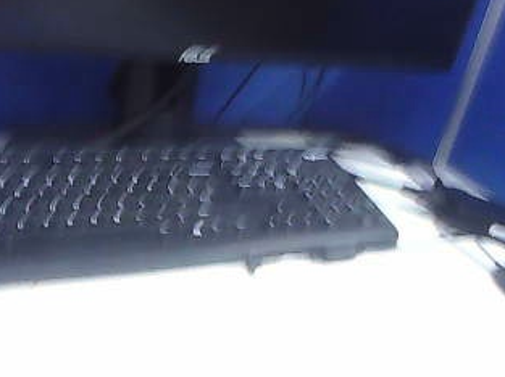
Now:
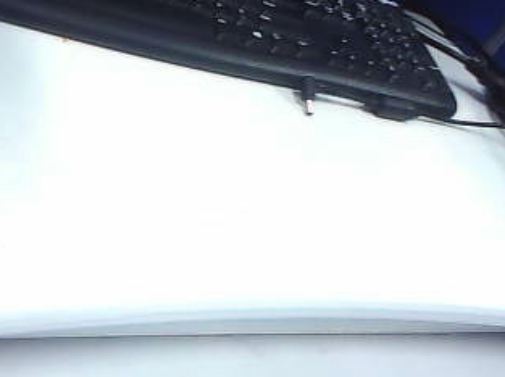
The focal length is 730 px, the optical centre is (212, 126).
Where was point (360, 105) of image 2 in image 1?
[307, 255]
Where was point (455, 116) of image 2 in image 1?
[399, 241]
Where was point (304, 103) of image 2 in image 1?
[251, 273]
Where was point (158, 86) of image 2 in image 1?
[117, 308]
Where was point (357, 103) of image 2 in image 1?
[303, 254]
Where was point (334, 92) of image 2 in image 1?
[279, 253]
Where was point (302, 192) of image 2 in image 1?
[259, 367]
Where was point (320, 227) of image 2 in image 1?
out of view
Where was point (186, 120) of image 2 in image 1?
[145, 332]
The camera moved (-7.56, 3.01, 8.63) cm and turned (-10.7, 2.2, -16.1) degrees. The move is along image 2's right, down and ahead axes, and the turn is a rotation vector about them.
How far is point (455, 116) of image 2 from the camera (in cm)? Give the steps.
Same point in image 1: (399, 241)
Lens distortion: small
With the camera's turn undone = (399, 241) rotated by (10.7, -2.2, 16.1) degrees = (347, 147)
Parallax in x = 347 - 455 = -108 px
Pixels from centre = 347 - 212 = 135 px
Depth = (focal length * move right - pixels from centre * move ahead) / parallax = (730 * (-7.56) - 135 * 8.63) / (-108) = (-5518.8 - 1165.05) / (-108) = -6683.85 / (-108) = 61.9 cm
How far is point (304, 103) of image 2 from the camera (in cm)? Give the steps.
Same point in image 1: (251, 273)
Lens distortion: small
With the camera's turn undone = (251, 273) rotated by (10.7, -2.2, 16.1) degrees = (200, 137)
Parallax in x = 200 - 304 = -104 px
Pixels from centre = 200 - 212 = -12 px
Depth = (focal length * move right - pixels from centre * move ahead) / parallax = (730 * (-7.56) - (-12) * 8.63) / (-104) = (-5518.8 - (-103.56)) / (-104) = -5415.24 / (-104) = 52.1 cm
